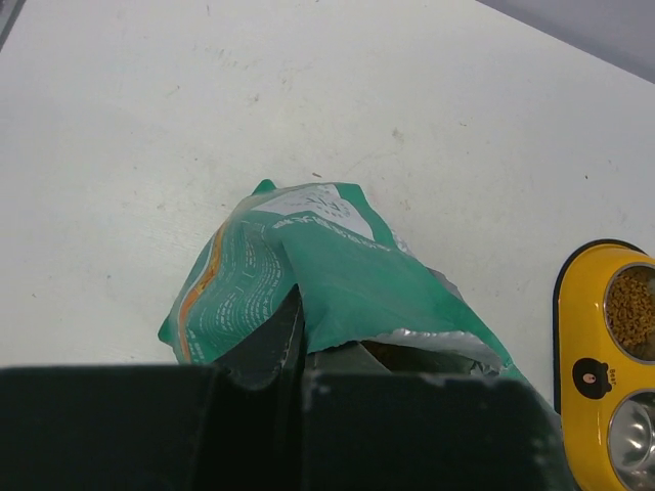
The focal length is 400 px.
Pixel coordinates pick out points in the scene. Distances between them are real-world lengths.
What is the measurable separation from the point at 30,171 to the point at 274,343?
1.620 feet

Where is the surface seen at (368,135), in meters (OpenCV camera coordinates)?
(0.059, -0.154, 0.542)

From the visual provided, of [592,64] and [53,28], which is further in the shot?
[592,64]

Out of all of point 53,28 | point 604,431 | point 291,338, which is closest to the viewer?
point 291,338

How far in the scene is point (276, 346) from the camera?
0.291 feet

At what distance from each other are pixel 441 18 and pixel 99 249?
56.5cm

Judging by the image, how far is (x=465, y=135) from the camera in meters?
0.573

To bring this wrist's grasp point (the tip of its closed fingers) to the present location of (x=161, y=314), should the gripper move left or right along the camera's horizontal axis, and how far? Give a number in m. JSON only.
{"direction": "left", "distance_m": 0.183}

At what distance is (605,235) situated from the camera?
602 mm

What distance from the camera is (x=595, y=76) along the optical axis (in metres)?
0.636

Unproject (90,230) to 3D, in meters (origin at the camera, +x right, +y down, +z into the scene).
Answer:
(-0.267, -0.022, 0.454)

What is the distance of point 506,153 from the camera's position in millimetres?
583

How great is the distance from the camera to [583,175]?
607 millimetres

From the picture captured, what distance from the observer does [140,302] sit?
456 mm

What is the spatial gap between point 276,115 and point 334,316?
0.460 m

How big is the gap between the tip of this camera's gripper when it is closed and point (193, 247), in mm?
360

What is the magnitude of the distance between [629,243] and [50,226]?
79.1cm

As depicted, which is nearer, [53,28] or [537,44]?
[53,28]

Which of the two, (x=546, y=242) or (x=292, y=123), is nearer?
(x=292, y=123)

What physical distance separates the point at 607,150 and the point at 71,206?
757 millimetres

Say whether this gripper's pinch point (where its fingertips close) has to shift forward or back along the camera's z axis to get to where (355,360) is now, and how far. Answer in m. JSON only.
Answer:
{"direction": "back", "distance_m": 0.068}

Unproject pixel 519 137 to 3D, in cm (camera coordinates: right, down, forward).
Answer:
(28.7, -16.7, 59.2)

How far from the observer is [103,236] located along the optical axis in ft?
1.498

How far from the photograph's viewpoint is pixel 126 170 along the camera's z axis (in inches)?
18.52

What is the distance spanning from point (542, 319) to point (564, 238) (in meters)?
0.125

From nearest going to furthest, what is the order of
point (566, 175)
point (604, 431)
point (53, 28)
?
point (53, 28) < point (604, 431) < point (566, 175)

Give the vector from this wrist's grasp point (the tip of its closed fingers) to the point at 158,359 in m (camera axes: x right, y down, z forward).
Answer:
(-0.184, 0.107, 0.303)
